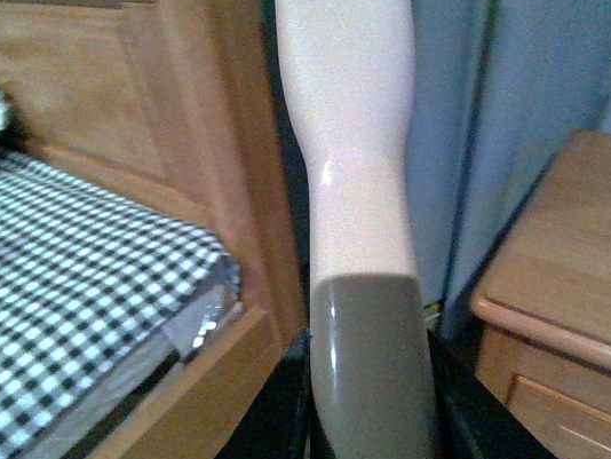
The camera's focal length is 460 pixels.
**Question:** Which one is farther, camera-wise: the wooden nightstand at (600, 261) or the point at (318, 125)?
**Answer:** the wooden nightstand at (600, 261)

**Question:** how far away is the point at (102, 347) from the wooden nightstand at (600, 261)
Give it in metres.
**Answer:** about 0.47 m

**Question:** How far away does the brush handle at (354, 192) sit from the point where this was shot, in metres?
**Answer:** about 0.10 m

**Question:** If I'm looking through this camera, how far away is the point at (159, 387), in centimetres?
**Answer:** about 40 cm

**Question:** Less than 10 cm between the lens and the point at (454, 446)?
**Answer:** yes

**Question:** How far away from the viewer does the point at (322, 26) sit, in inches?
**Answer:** about 4 in

